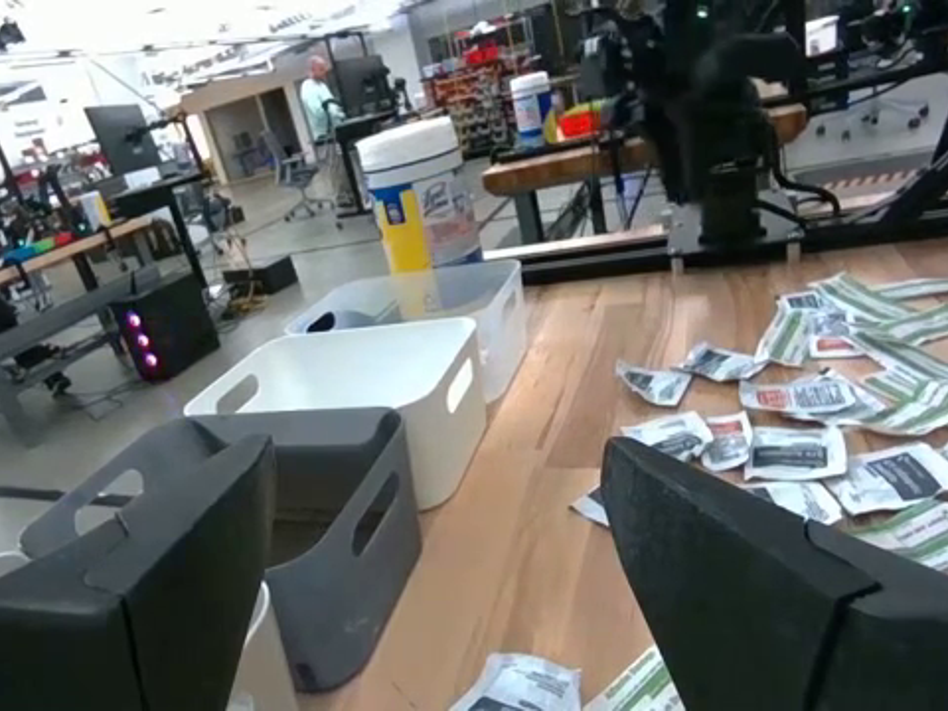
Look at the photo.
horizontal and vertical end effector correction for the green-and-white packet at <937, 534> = Right by 240mm, then down by 119mm
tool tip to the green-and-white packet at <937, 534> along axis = 151mm
